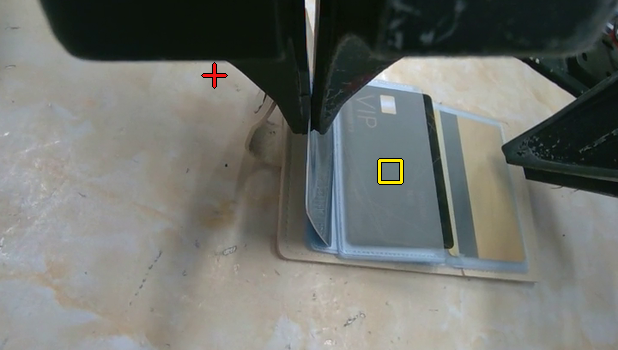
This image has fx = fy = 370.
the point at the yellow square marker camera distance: 18.7 centimetres.
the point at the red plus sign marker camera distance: 17.3 centimetres.
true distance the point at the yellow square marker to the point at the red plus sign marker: 9.7 centimetres.
